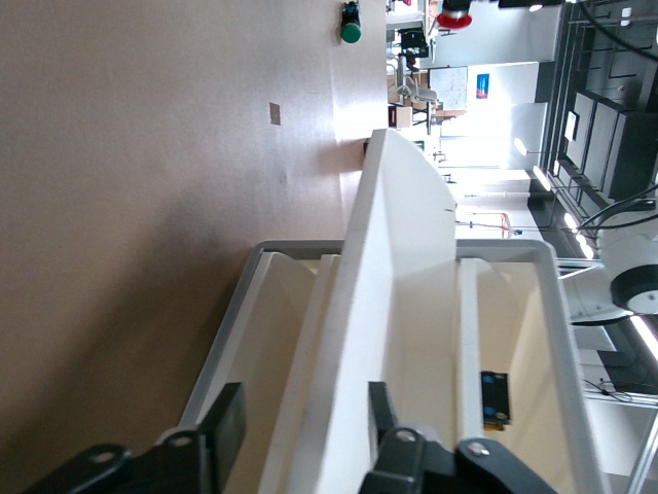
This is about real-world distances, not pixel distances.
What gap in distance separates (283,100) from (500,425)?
41.4 cm

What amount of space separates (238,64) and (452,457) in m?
0.378

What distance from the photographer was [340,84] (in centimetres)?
78.2

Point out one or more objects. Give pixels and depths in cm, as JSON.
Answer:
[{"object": "drawer", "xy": [411, 309], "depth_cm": 36.8}]

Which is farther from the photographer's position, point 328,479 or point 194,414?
point 194,414

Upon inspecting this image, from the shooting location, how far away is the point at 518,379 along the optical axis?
1.220 feet

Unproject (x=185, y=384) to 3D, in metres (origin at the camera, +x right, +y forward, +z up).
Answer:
(-0.115, 0.311, -0.104)

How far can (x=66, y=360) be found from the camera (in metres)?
0.209

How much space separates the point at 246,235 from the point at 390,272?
160mm

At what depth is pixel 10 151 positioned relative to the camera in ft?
0.589

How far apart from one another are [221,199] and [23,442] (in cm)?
22.3

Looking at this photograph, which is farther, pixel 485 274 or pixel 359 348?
pixel 485 274

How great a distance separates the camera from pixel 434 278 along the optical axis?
0.360 meters

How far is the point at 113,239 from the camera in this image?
238 millimetres

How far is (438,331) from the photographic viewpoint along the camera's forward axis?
35.6cm

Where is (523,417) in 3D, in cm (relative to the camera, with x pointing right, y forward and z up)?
(16.1, 33.2, -13.9)

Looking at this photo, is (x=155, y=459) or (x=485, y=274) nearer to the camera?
(x=155, y=459)

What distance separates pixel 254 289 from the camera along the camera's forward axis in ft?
1.247
